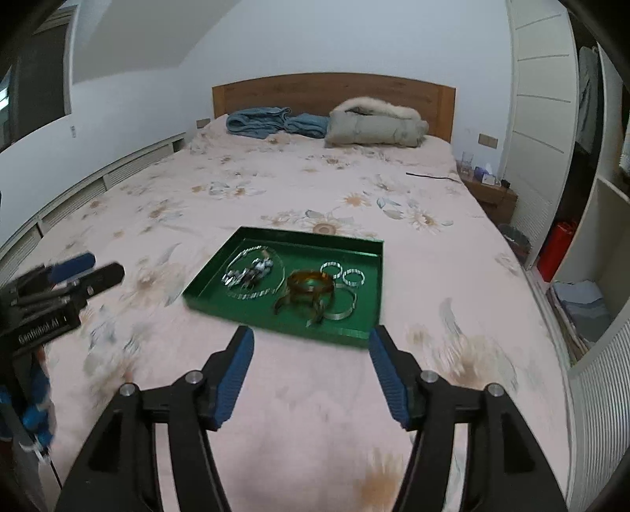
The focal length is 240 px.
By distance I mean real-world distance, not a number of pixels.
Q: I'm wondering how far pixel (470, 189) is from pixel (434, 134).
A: 475 millimetres.
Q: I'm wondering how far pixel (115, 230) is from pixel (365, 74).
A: 1681 millimetres.
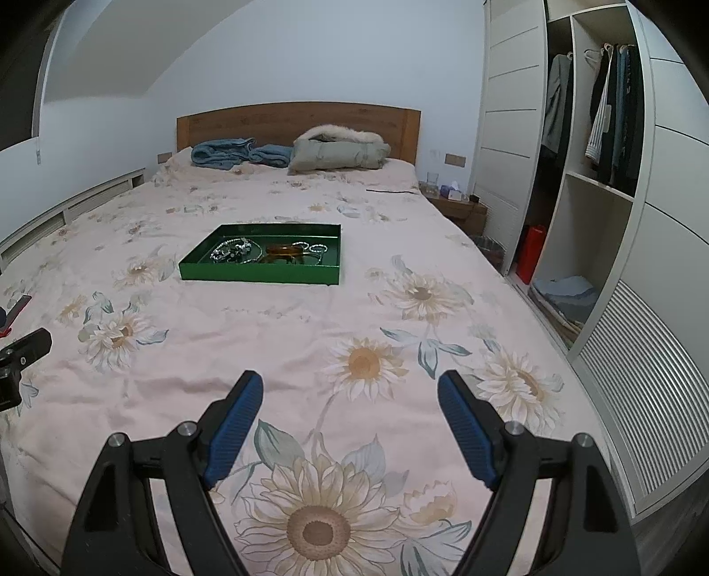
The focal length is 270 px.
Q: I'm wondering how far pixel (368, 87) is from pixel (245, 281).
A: 1796 millimetres.
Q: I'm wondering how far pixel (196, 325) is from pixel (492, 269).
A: 617 millimetres.
